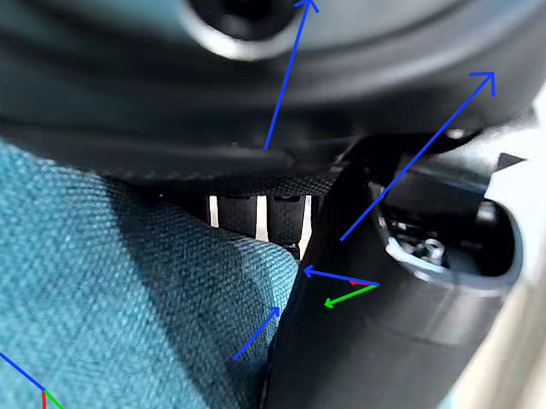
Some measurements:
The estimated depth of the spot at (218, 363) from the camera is 7.3 cm.
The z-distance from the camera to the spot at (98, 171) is 6.6 cm.
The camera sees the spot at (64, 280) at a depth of 6.0 cm.
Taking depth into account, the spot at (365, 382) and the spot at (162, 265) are 5.3 cm apart.
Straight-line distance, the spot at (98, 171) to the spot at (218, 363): 5.2 cm.
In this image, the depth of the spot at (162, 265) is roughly 7.1 cm.
